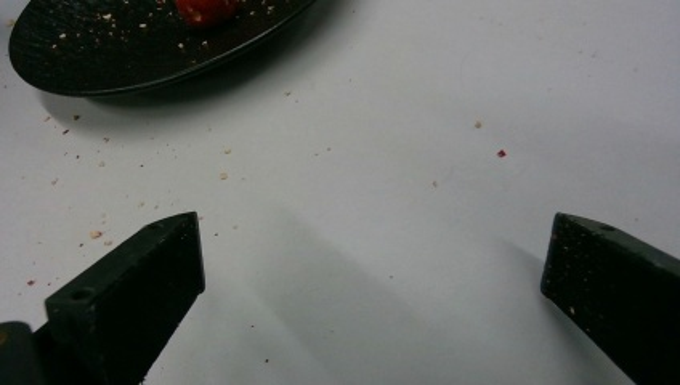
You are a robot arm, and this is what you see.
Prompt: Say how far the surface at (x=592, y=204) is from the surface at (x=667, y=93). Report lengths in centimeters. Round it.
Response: 6cm

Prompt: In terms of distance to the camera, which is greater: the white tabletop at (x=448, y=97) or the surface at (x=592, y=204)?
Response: the white tabletop at (x=448, y=97)

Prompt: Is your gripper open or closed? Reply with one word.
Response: Open

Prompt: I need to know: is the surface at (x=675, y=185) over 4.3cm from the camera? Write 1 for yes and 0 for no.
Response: 1

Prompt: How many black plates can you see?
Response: Just one

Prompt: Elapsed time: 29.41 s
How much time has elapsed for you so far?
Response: 29.41 s

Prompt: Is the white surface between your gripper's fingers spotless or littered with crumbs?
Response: Littered with crumbs

